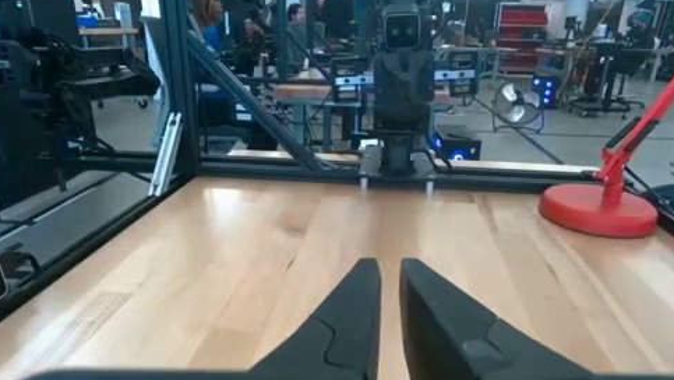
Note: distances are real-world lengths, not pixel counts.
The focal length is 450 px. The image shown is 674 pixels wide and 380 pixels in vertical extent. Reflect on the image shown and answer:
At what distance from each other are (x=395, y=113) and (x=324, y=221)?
0.212 meters

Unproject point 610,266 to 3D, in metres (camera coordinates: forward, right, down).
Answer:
(0.527, 0.323, 0.090)

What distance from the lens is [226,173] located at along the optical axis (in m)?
0.843

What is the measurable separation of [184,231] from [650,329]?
0.536 metres

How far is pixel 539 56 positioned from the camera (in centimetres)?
393.8

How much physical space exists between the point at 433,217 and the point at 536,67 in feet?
12.521

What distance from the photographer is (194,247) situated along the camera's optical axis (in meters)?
0.558

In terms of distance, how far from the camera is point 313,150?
858 millimetres

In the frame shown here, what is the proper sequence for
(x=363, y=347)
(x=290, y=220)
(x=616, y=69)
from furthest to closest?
(x=616, y=69), (x=290, y=220), (x=363, y=347)

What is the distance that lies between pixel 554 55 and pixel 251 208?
3987 mm

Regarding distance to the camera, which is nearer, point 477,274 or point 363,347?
point 363,347

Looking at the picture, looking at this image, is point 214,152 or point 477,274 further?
point 214,152

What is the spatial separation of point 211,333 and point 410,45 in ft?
1.361

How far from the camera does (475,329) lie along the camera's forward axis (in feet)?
0.233

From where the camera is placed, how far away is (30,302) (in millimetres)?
439

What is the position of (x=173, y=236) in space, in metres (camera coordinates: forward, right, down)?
(0.589, -0.212, 0.061)

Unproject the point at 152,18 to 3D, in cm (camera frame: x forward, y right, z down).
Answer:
(75.6, -30.1, -27.8)

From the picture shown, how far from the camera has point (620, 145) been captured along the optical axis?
0.662 meters

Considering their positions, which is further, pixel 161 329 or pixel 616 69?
pixel 616 69

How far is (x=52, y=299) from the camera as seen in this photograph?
17.39 inches

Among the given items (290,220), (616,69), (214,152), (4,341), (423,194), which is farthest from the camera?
(616,69)

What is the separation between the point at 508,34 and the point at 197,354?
4142 mm

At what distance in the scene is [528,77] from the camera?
12.977 ft
